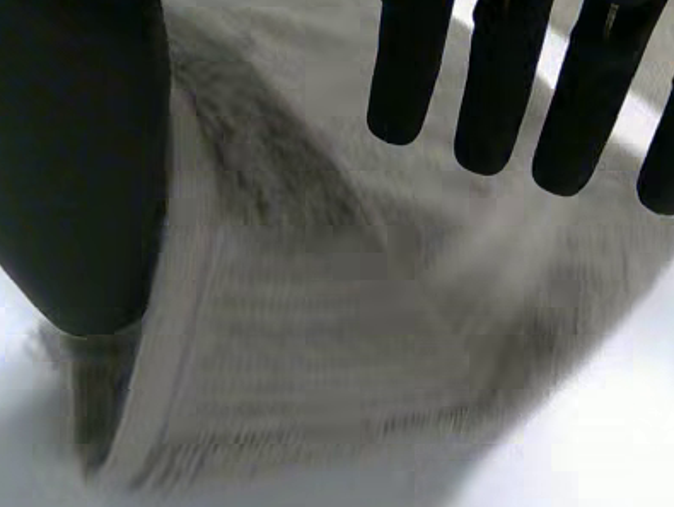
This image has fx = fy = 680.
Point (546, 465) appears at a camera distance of 182 millimetres.
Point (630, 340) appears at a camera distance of 252 millimetres.
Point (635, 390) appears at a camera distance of 229 millimetres.
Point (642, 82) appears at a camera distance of 597 millimetres.
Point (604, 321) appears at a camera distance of 252 millimetres.
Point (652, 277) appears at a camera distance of 302 millimetres.
